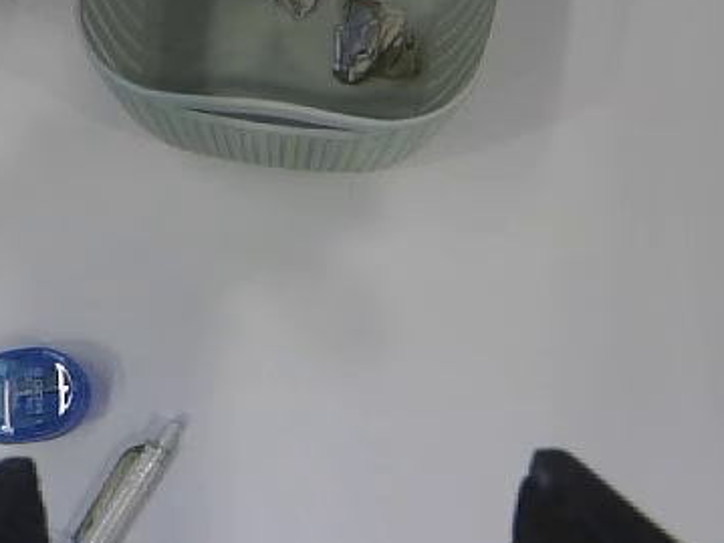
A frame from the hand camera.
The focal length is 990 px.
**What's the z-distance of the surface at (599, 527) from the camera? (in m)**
Roughly 0.098 m.

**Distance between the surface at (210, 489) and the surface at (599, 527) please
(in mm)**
Roughly 316 mm.

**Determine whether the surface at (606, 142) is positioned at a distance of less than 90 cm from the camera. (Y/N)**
Y.

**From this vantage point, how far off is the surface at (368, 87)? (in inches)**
Roughly 17.4 in.

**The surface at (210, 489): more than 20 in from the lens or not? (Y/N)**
N.

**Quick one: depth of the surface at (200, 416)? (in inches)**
Roughly 15.9 in.

